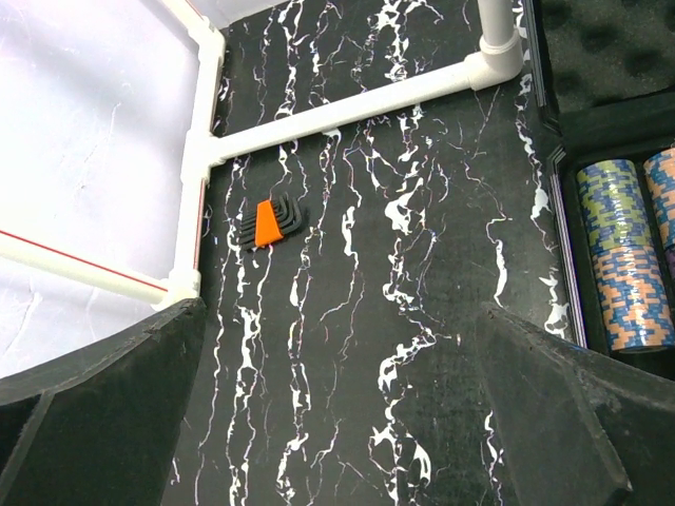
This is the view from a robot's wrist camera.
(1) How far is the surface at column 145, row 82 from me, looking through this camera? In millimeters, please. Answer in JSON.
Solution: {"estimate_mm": 558}
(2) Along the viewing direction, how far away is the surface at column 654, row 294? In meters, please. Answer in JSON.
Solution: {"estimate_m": 0.285}
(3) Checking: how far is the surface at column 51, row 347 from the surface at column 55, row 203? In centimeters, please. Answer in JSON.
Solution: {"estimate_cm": 13.6}
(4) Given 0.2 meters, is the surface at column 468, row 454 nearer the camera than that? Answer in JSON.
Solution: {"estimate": false}
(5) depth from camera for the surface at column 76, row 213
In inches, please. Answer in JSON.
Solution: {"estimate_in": 18.0}
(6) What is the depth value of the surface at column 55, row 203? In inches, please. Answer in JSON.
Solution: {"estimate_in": 17.3}
